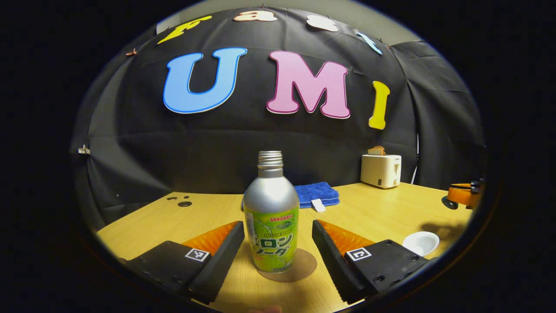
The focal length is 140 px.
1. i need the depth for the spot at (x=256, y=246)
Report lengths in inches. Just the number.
5.2
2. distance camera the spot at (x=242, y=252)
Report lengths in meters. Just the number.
0.196
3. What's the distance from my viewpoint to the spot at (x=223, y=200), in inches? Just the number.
18.4
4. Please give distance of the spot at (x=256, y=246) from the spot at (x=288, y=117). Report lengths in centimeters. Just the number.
45.5
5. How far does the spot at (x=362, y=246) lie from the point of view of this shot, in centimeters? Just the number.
7.5
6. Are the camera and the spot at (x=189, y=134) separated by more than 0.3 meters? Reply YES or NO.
YES
